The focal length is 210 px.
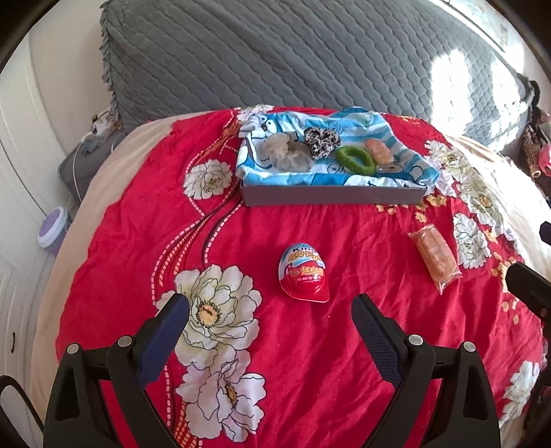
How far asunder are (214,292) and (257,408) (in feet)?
0.47

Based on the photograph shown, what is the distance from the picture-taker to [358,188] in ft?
0.95

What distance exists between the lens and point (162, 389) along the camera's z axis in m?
0.16

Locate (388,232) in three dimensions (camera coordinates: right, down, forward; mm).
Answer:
(168, -5, 276)

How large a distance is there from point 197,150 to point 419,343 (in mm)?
455

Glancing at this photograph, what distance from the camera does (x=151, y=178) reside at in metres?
0.34

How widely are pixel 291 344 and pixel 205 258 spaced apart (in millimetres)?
150

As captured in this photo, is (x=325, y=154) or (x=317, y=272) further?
(x=325, y=154)

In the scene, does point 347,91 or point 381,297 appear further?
point 347,91

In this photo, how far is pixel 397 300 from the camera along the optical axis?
21.7 centimetres

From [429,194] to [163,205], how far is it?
464mm

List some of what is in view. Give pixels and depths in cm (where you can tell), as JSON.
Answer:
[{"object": "red floral bedspread", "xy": [344, 362], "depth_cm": 18.4}, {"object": "grey quilted headboard", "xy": [275, 55], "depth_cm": 47.0}, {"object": "green ring-shaped hair tie", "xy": [354, 160]}, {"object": "red-and-white foil-wrapped chocolate egg", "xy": [303, 274], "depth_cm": 21.4}, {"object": "leopard-print scrunchie", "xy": [322, 141], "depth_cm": 36.3}, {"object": "shallow grey tray", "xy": [330, 196], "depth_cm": 30.3}]

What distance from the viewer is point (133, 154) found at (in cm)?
44.0

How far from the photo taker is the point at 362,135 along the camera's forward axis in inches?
16.30

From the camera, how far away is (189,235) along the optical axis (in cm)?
28.0

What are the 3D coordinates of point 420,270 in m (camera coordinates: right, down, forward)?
(0.199, 0.047, 0.235)

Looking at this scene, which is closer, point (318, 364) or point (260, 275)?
point (318, 364)

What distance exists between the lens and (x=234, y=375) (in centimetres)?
17.9
